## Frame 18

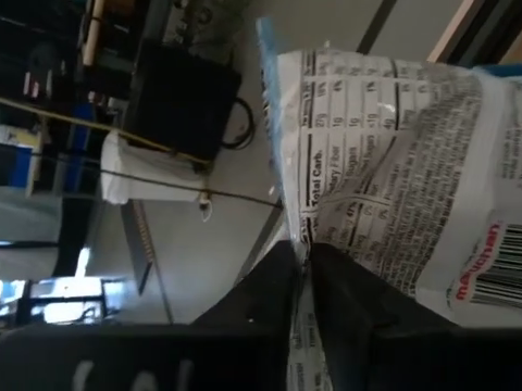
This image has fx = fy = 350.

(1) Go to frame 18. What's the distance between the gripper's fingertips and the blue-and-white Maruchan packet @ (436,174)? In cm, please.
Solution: 4.7 centimeters
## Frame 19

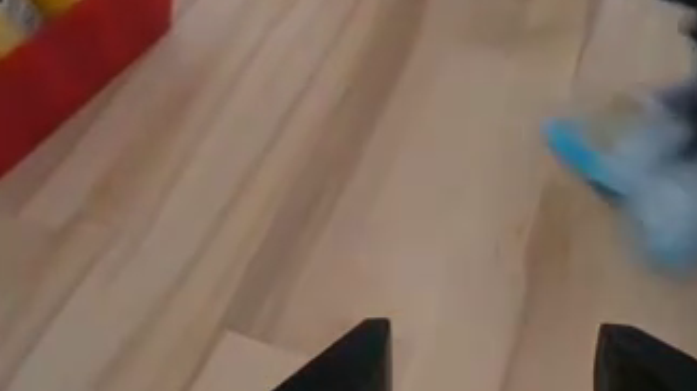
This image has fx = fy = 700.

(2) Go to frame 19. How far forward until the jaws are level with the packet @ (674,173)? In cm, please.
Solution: 32.2 centimeters
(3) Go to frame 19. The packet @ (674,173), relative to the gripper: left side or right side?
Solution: Right
